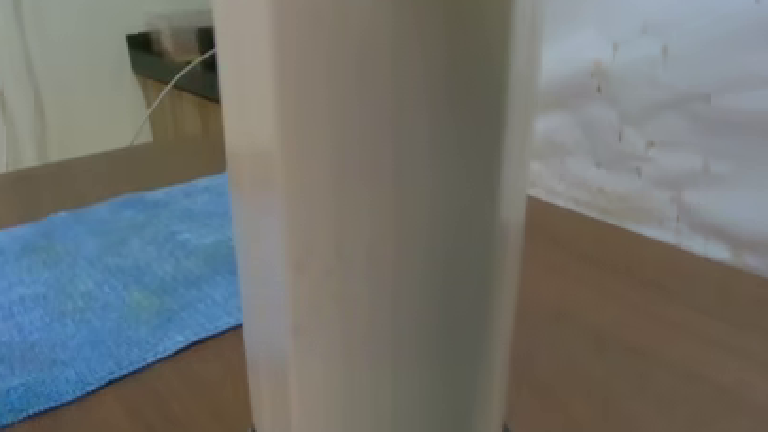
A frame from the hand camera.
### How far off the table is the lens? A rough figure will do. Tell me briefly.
The lens's height over the table is 24 cm.

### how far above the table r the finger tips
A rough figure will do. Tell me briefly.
To bring its tips level with the table, the hand must descend 17 cm.

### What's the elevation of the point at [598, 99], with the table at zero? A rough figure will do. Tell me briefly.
Relative to the table, the height of the point at [598, 99] is 10 cm.

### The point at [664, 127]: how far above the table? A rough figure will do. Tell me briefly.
Relative to the table, the height of the point at [664, 127] is 9 cm.

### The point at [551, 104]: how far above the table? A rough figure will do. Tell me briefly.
The point at [551, 104] is 9 cm above the table.

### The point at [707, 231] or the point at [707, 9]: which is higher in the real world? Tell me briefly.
Of the point at [707, 231] and the point at [707, 9], the point at [707, 9] is higher.

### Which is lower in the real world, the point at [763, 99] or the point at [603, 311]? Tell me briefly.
Of the point at [763, 99] and the point at [603, 311], the point at [603, 311] is lower.

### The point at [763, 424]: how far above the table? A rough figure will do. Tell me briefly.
Measured up from the table, the point at [763, 424] is at 0 cm.

